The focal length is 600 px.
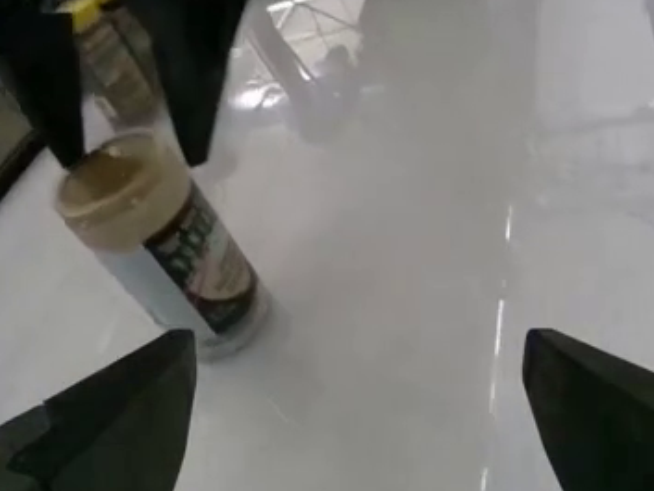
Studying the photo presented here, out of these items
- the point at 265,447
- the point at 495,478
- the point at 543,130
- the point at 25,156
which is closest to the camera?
the point at 495,478

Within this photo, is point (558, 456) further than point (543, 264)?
No

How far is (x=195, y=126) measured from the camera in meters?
0.231

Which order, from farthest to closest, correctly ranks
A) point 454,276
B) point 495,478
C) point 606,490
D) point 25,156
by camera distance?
point 25,156
point 454,276
point 495,478
point 606,490

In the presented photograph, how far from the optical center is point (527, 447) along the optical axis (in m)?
0.222

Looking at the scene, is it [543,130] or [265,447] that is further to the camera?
[543,130]

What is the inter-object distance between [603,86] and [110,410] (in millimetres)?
351

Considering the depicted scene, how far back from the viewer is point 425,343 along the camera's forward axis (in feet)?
0.884

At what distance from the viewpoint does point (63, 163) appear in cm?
28.1

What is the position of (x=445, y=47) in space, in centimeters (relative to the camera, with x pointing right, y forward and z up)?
(8.6, 44.3, 14.5)

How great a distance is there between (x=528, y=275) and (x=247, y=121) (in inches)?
10.96

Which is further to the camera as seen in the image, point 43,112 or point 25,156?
point 25,156

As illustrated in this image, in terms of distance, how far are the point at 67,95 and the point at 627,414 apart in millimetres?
274

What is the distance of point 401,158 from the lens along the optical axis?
0.370m

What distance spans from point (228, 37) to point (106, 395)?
184 millimetres

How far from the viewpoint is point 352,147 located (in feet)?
1.304

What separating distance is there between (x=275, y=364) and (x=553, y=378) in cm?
20.7

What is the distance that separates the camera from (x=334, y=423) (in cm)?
25.8

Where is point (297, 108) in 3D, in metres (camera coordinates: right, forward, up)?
(-0.023, 0.462, 0.105)

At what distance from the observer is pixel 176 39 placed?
0.213m

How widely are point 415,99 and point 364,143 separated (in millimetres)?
51

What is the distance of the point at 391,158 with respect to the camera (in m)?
0.373

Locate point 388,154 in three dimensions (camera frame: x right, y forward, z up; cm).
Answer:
(3.8, 37.7, 5.7)
